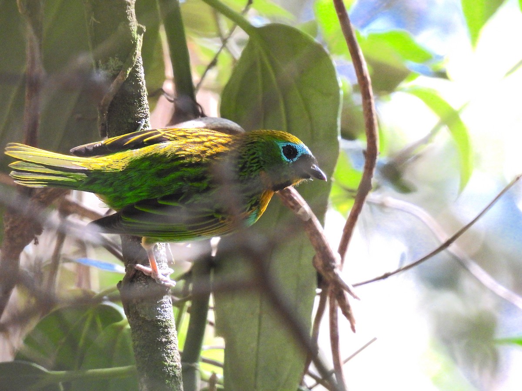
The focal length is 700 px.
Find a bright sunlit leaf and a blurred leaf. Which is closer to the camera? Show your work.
Bright sunlit leaf: at (452, 127), depth ≈ 37.3 cm
Blurred leaf: at (67, 335), depth ≈ 31.1 cm
Compare the depths: 31.1 < 37.3
Closer: blurred leaf
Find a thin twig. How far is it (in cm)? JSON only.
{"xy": [316, 239], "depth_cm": 28.4}
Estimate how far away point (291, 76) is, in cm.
31.7
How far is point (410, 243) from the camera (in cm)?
41.7
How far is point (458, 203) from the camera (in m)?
0.41
